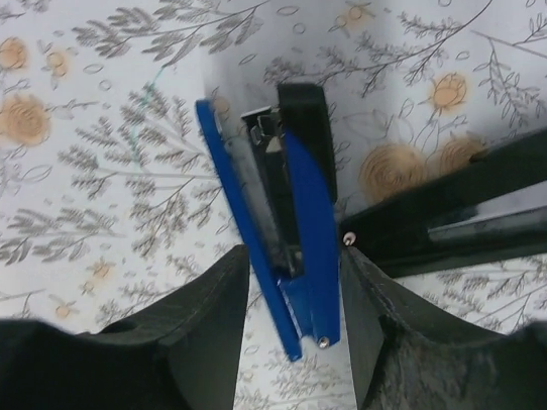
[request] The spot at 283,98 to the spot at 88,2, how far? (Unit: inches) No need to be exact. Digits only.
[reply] 5
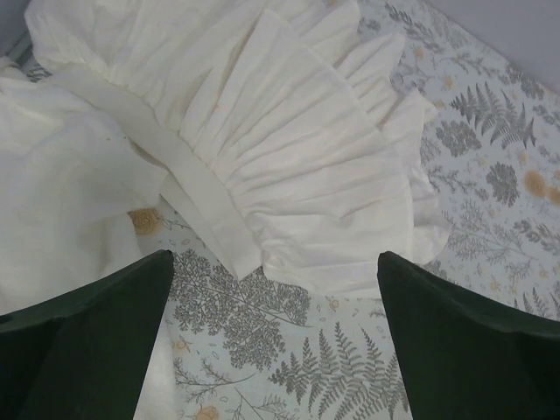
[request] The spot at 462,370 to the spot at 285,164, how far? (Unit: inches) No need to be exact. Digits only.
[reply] 11
